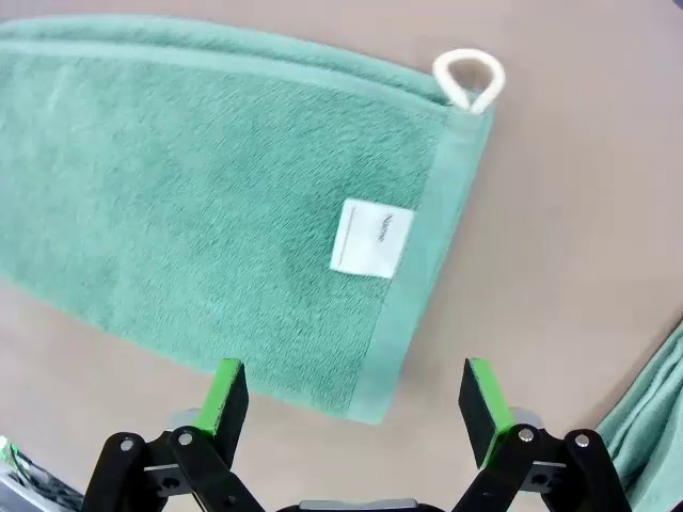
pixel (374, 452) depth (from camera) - 23.6 centimeters.
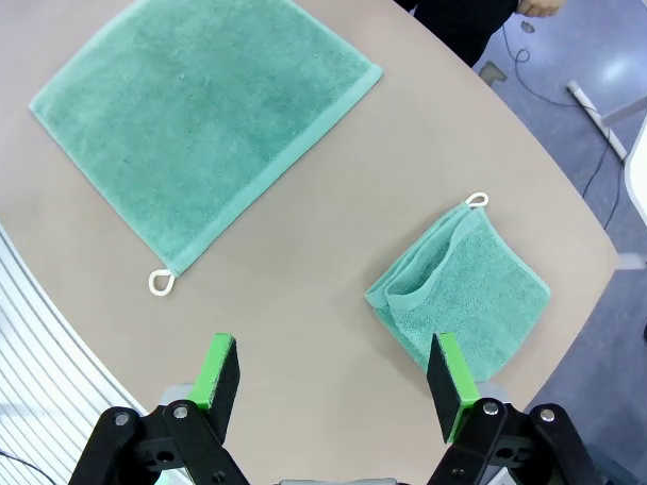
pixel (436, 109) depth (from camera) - 46.1 centimeters.
